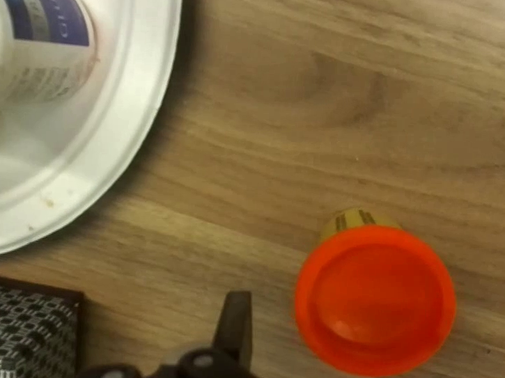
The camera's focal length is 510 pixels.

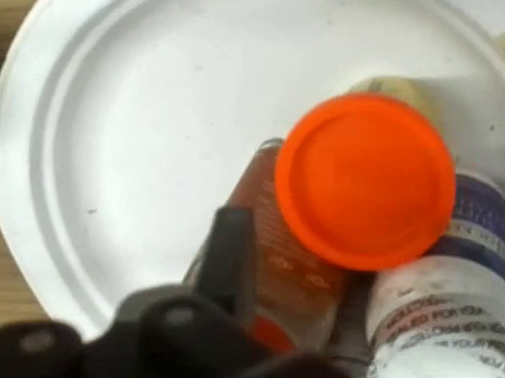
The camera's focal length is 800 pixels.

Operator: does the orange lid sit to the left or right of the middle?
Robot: right
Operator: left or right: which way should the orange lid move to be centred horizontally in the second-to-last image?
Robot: left
